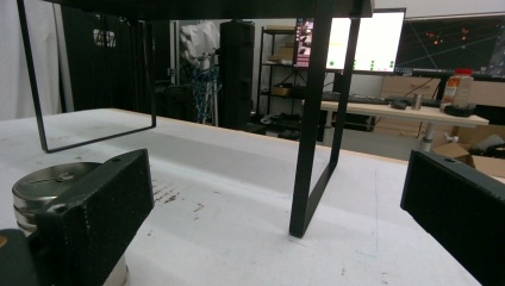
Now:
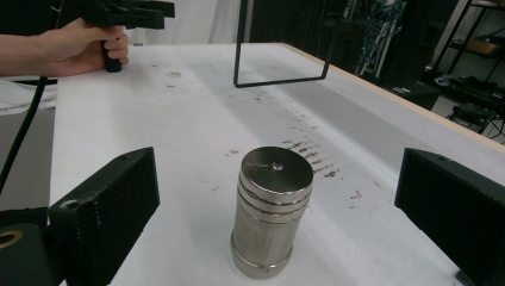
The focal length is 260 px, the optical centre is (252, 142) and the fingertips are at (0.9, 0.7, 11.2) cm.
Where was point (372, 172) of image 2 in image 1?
[211, 185]
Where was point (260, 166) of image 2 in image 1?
[42, 180]
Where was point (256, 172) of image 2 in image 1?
[35, 187]
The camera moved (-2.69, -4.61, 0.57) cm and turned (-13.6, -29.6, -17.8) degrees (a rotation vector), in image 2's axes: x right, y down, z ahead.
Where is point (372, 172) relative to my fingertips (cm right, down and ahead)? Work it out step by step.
Same point in image 1: (211, 185)
Lens distortion: small
Corrected for the turn = (211, 185) rotated by (13.6, 29.6, 17.8) degrees = (346, 130)
Parallax in y = 130 - 172 = -42 px
Pixels from centre = 130 - 142 = -12 px
Depth = (focal length * move down - pixels from centre * move ahead) / parallax = (260 * (-4.61) - (-12) * 0.57) / (-42) = (-1198.6 - (-6.84)) / (-42) = -1191.76 / (-42) = 28.4 cm
Right of the camera = (x - centre x) * depth / focal length = (372 - 252) * 28.4 / 260 = 13.1 cm
Down from the camera = (y - centre y) * depth / focal length = (172 - 142) * 28.4 / 260 = 3.3 cm
Offset = (right, down, depth) - fingertips = (13.1, 3.3, 28.4) - (0.9, 0.7, 11.2) = (12.2, 2.6, 17.2) cm
Between the fingers? no
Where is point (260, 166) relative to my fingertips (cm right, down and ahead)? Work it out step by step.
Same point in image 1: (42, 180)
Lens distortion: small
Corrected for the turn = (42, 180) rotated by (13.6, 29.6, 17.8) degrees = (214, 82)
Parallax in y = 82 - 166 = -84 px
Pixels from centre = 82 - 142 = -60 px
Depth = (focal length * move down - pixels from centre * move ahead) / parallax = (260 * (-4.61) - (-60) * 0.57) / (-84) = (-1198.6 - (-34.2)) / (-84) = -1164.4 / (-84) = 13.9 cm
Right of the camera = (x - centre x) * depth / focal length = (260 - 252) * 13.9 / 260 = 0.4 cm
Down from the camera = (y - centre y) * depth / focal length = (166 - 142) * 13.9 / 260 = 1.3 cm
Offset = (right, down, depth) - fingertips = (0.4, 1.3, 13.9) - (0.9, 0.7, 11.2) = (-0.5, 0.6, 2.7) cm
Between the fingers? no
